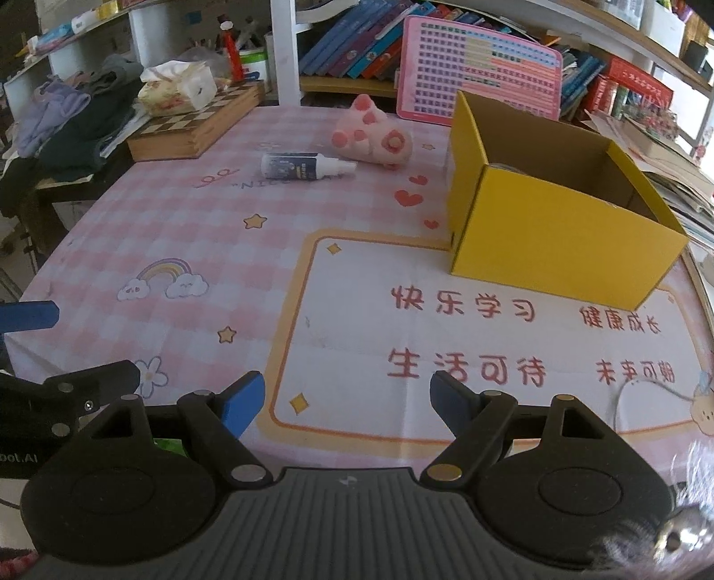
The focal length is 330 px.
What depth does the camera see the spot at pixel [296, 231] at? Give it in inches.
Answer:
13.2 in
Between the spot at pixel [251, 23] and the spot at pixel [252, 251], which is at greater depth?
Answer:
The spot at pixel [251, 23]
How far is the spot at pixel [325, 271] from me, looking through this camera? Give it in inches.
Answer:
11.9 in
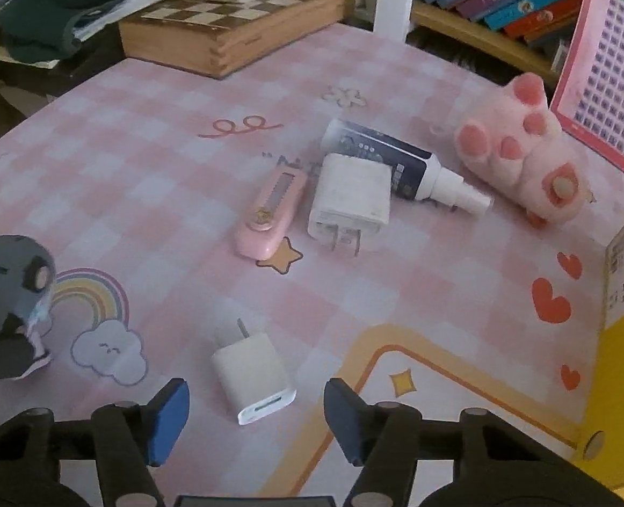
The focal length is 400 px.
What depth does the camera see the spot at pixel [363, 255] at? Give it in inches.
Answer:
9.1 in
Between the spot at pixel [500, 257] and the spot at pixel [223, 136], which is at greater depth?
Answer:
The spot at pixel [223, 136]
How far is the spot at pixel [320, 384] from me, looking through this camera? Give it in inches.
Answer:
7.1 in
